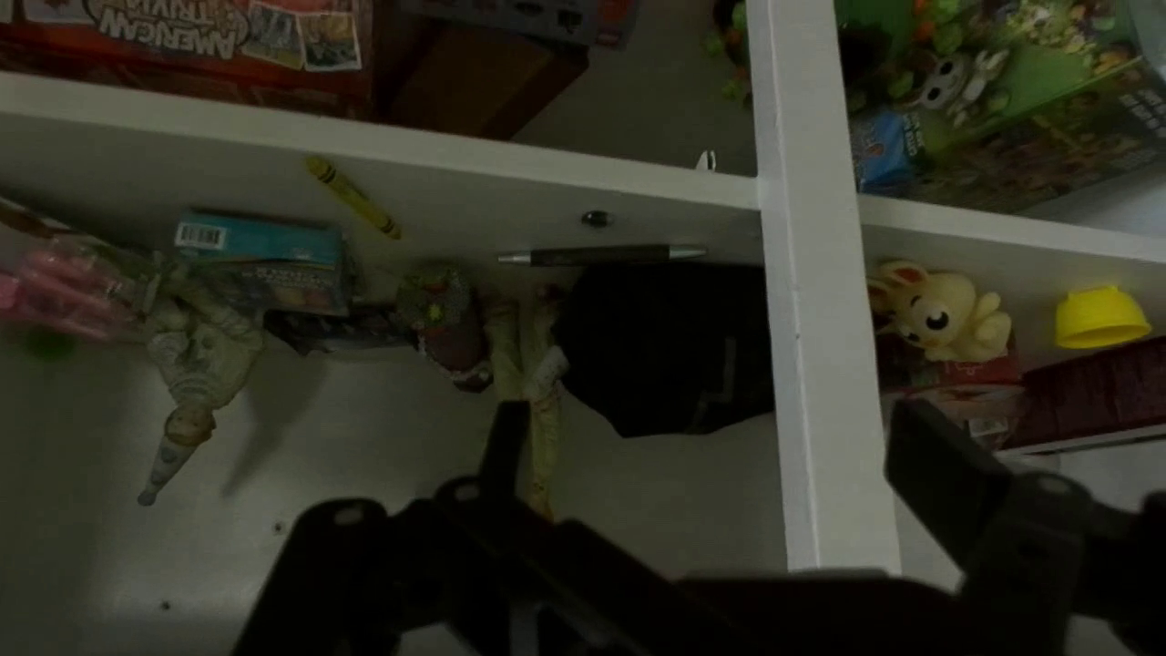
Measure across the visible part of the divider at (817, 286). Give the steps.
Actual size ≈ 4.9 cm
Opposite edges: (767, 292), (864, 282)
Apparent size = sqrt((864 - 767)^2 + (292 - 282)^2) = 98 px
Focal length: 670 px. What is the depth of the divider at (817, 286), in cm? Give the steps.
Distance from the camera = focal length * actual size / apparent size = 670 * 4.9 / 98 = 33.5 cm
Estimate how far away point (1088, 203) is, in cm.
70.1
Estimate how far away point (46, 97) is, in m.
0.307
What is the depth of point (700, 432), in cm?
50.3
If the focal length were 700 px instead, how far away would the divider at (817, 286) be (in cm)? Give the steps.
Distance from the camera = focal length * actual size / apparent size = 700 * 4.9 / 98 = 35.0 cm
